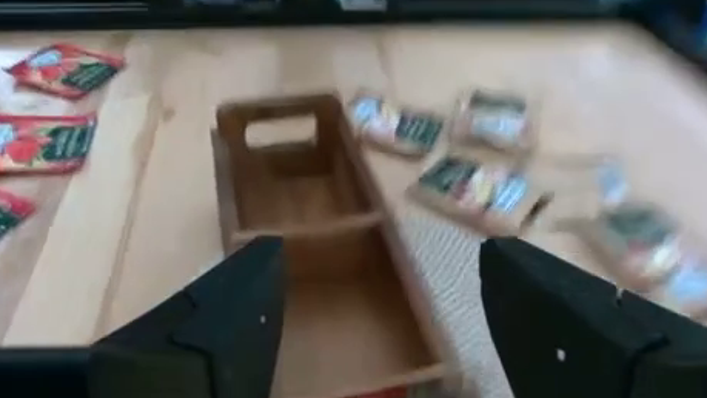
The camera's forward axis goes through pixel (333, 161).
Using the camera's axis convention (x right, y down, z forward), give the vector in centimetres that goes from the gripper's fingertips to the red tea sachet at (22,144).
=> -22.9, -3.1, 23.6
